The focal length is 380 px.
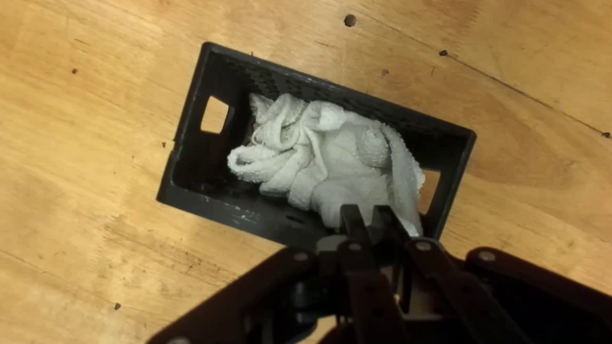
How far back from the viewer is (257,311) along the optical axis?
9.6 centimetres

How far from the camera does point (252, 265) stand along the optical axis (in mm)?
319

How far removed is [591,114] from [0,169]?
1.586ft

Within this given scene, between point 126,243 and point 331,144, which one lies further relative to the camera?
point 126,243

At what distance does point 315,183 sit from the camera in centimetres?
21.2

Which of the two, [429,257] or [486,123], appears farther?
[486,123]

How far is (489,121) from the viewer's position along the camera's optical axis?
1.016ft

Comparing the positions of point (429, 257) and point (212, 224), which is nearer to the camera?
point (429, 257)

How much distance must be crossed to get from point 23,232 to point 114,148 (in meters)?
0.107

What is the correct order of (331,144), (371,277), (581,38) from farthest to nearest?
(581,38)
(331,144)
(371,277)

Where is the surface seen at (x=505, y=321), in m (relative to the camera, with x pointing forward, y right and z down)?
(0.086, 0.044, 0.033)

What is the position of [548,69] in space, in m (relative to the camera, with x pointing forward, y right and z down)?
(0.306, 0.190, -0.081)

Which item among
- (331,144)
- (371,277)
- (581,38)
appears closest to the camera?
(371,277)

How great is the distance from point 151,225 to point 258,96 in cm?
14.5

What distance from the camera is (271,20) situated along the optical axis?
0.305 meters

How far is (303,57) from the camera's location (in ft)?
1.008

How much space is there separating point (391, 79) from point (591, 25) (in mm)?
158

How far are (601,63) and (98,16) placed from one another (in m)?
0.400

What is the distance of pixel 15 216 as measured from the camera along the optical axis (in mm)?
317

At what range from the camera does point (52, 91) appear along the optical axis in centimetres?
31.0

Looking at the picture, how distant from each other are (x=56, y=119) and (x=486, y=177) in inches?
13.97

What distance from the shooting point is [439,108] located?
1.015 ft

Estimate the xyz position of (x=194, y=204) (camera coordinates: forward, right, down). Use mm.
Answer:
(177, -52, 15)
